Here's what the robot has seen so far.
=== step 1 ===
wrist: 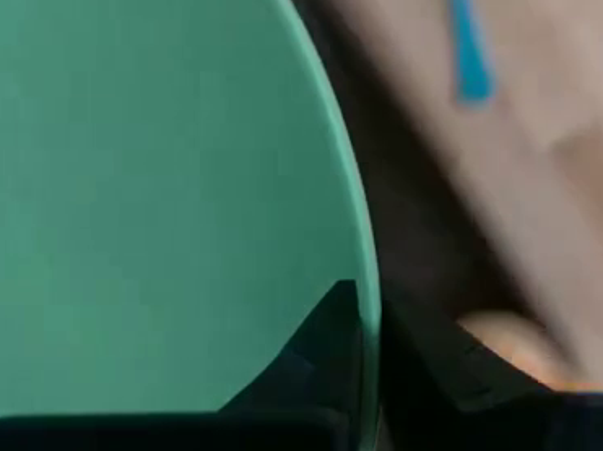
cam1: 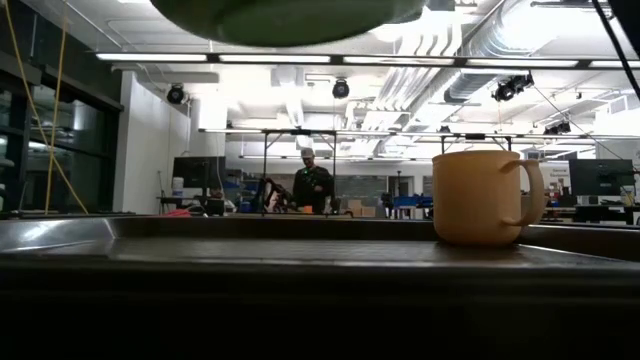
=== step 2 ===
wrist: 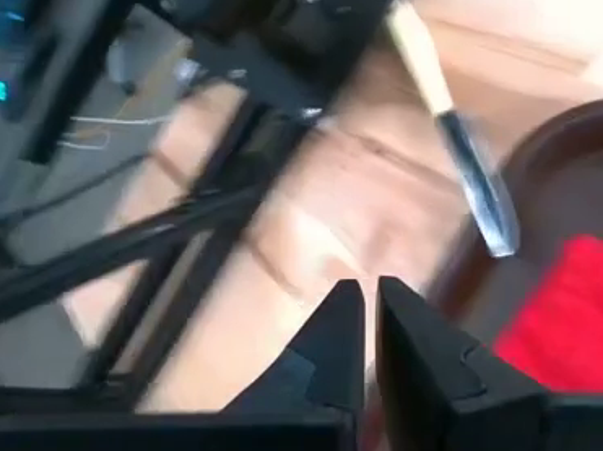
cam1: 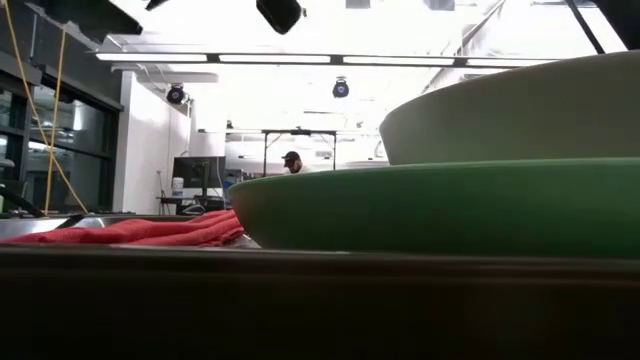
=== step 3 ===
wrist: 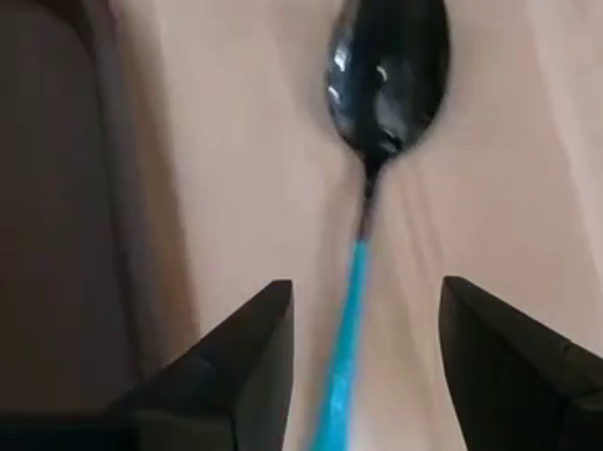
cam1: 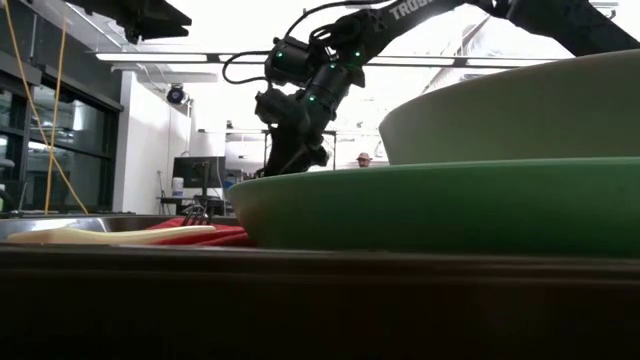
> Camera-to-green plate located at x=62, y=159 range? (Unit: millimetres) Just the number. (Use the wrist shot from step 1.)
152
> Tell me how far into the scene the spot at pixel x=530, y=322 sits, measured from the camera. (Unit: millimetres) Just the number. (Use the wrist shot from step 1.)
320
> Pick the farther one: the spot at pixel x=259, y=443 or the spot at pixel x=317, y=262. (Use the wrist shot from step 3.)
spot at pixel x=317, y=262
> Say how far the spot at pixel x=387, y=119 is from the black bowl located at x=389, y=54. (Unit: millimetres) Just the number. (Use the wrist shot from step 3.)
20
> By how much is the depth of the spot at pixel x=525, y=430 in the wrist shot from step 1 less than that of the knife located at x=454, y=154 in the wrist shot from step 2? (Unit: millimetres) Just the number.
286
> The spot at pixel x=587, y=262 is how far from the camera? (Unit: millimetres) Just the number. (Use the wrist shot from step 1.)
318
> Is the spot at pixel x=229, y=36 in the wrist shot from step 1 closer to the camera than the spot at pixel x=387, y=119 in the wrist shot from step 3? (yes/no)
yes
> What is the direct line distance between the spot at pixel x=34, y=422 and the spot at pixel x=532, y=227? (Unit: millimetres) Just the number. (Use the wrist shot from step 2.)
300
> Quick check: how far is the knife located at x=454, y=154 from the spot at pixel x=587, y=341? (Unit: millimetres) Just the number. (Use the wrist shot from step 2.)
133
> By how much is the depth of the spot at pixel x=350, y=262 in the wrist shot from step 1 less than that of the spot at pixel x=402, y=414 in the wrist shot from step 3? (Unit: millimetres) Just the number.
64
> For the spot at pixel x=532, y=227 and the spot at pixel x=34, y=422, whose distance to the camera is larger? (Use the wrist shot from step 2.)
spot at pixel x=532, y=227
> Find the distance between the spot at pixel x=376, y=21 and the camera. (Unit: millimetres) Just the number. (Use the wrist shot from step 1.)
331
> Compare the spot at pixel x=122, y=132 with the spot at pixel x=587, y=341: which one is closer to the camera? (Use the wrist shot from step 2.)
spot at pixel x=587, y=341
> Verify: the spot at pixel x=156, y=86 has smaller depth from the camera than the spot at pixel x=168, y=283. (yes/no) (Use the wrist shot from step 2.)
no
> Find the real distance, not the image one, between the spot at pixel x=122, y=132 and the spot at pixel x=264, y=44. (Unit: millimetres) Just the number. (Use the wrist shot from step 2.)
292
